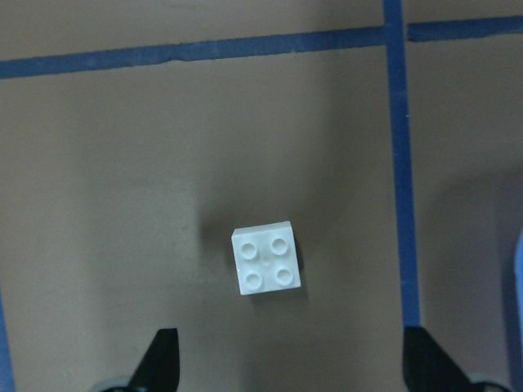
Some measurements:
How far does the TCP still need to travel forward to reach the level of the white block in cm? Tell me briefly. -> Approximately 3.1 cm.
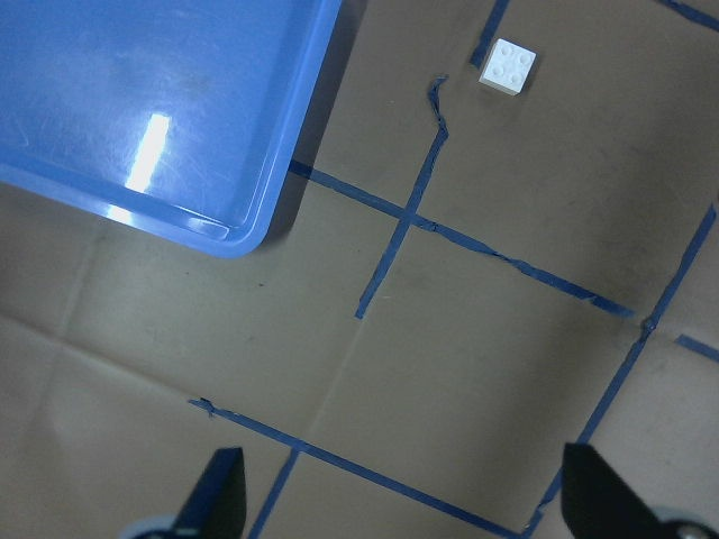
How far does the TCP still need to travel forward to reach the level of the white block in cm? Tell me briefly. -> Approximately 27.1 cm.
